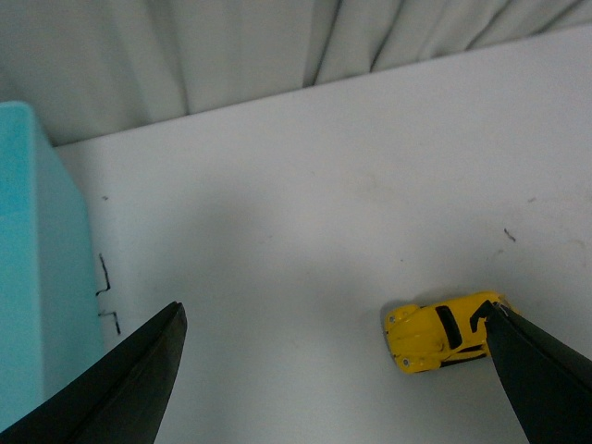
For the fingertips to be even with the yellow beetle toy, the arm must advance 0.11 metres.
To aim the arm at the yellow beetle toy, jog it 0.09 metres right and 0.12 metres down.
